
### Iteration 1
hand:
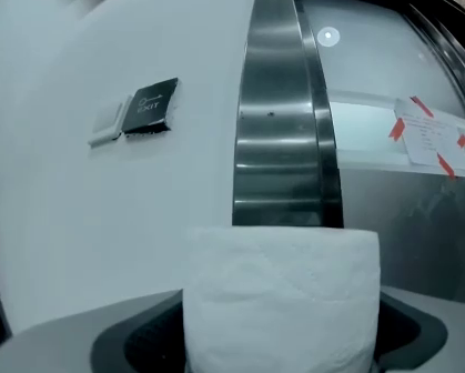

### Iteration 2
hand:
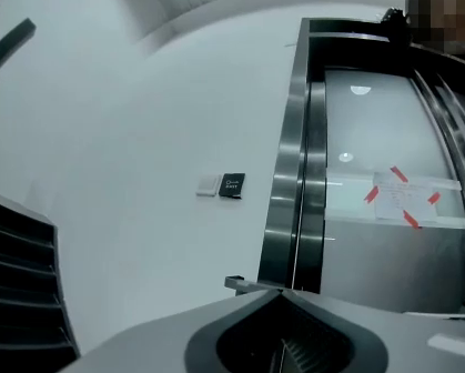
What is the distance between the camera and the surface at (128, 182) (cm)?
90.5 centimeters
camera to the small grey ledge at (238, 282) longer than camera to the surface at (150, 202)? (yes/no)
no
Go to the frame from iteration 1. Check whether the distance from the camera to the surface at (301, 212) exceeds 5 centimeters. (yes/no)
yes
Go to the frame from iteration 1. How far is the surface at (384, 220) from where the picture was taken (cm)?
27.1 centimeters
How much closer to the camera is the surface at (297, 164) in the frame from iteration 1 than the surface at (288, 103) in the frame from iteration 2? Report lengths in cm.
49.9 centimeters
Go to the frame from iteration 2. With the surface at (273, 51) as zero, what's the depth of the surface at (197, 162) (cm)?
-27.2 centimeters
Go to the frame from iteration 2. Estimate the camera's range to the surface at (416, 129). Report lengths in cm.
54.1 centimeters
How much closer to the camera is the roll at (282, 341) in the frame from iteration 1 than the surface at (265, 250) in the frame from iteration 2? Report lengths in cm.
36.1 centimeters
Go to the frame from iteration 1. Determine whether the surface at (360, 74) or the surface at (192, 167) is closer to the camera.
the surface at (192, 167)
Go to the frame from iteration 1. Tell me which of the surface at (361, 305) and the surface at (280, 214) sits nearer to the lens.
the surface at (361, 305)
